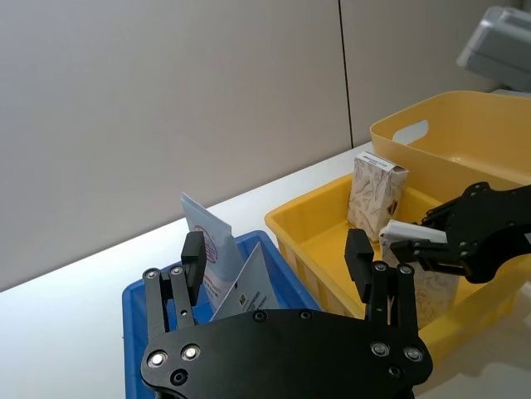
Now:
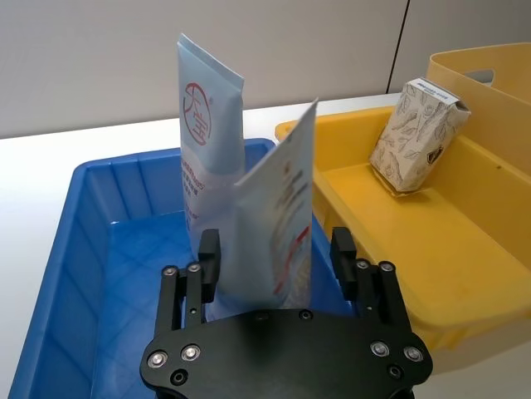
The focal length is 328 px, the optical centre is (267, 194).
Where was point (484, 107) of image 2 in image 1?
[417, 164]
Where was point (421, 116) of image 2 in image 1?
[372, 181]
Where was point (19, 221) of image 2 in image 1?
[82, 342]
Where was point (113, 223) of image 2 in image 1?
hidden
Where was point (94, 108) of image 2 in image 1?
[117, 227]
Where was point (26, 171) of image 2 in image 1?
[76, 297]
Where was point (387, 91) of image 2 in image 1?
[352, 146]
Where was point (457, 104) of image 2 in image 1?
[395, 168]
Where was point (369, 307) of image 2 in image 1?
on the gripper
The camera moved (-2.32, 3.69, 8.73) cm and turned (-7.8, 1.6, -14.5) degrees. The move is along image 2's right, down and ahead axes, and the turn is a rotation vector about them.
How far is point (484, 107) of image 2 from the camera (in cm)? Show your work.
In image 1: (417, 164)
Lens distortion: small
Corrected for the turn = (417, 164) rotated by (7.8, -1.6, 14.5) degrees = (416, 157)
Shift in x = 416 - 484 = -68 px
Pixels from centre = 416 - 267 = 149 px
Depth = (focal length * move right - pixels from centre * move ahead) / shift = (328 * (-2.32) - 149 * 8.73) / (-68) = (-760.96 - 1300.77) / (-68) = -2061.73 / (-68) = 30.3 cm
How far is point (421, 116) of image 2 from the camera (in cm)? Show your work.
In image 1: (372, 181)
Lens distortion: small
Corrected for the turn = (372, 181) rotated by (7.8, -1.6, 14.5) degrees = (369, 162)
Shift in x = 369 - 421 = -52 px
Pixels from centre = 369 - 267 = 102 px
Depth = (focal length * move right - pixels from centre * move ahead) / shift = (328 * (-2.32) - 102 * 8.73) / (-52) = (-760.96 - 890.46) / (-52) = -1651.42 / (-52) = 31.8 cm
